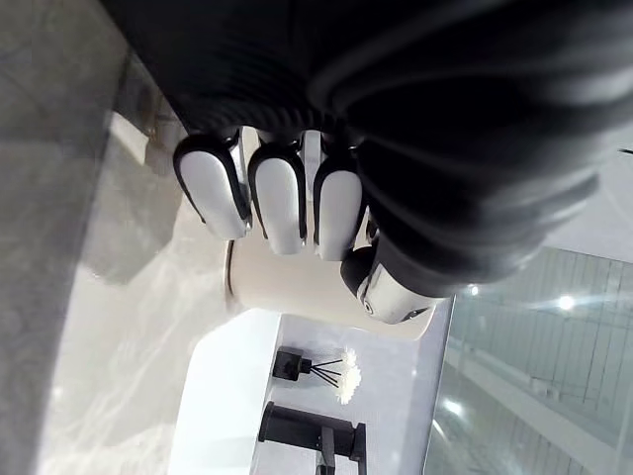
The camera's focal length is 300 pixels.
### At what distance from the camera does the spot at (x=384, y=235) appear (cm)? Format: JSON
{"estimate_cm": 7.2}

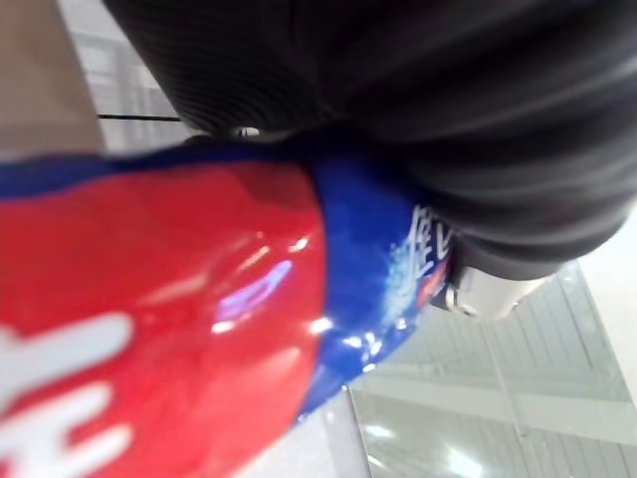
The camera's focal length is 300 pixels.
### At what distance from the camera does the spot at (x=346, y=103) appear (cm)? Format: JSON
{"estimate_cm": 6.4}

